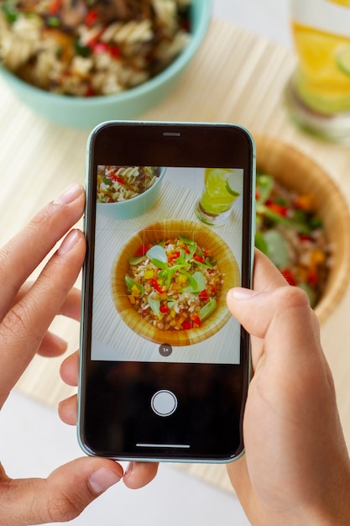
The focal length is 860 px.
Does the smartphone seen at (166, 290) lie beyond 30cm of the camera? Return a boolean. -> True
I need to know if the surface at (191, 148) is closer than 60cm to the camera. Return a boolean. -> True
Distance of the surface at (274, 13) from the lens? Use a full sentence. -> The estimated depth of the surface at (274, 13) from the camera is 56.3cm.
How far is the surface at (226, 39) from where the picture was taken? Use a full sentence. -> The surface at (226, 39) has a depth from the camera of 53.1cm.
